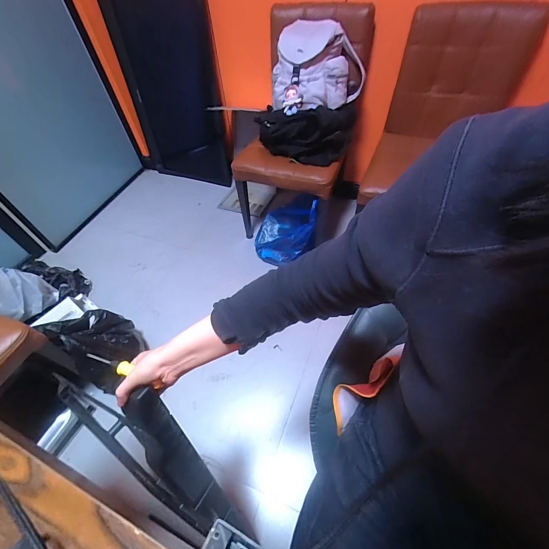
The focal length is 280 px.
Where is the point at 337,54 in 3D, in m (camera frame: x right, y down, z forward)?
(0.201, -0.697, 0.879)

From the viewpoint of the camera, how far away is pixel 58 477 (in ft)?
0.88

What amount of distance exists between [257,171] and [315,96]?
1.073ft

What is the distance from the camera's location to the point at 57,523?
247 mm

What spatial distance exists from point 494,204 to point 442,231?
28mm

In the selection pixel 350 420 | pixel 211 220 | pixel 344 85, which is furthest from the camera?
pixel 211 220

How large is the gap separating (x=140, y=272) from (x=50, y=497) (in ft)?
3.94

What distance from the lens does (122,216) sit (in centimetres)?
162.6

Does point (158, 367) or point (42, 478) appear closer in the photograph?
point (42, 478)

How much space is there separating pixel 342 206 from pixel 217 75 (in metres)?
1.40

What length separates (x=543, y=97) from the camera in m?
0.96

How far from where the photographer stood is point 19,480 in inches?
10.44

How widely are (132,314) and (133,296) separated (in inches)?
3.27

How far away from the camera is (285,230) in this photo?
4.400 ft

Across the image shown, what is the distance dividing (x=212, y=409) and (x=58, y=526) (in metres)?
0.76

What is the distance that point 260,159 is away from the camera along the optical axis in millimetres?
1100

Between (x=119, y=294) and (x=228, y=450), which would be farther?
(x=119, y=294)

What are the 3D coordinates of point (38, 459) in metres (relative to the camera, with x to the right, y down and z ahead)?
(-0.237, 0.185, 0.278)

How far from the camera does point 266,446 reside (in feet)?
3.03

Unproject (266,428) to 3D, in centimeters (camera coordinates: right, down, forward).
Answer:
(-2.9, 53.0, 95.4)

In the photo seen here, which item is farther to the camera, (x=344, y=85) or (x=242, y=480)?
(x=344, y=85)

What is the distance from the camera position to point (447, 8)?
73.5cm

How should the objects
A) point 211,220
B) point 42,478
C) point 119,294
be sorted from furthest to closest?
point 211,220 → point 119,294 → point 42,478
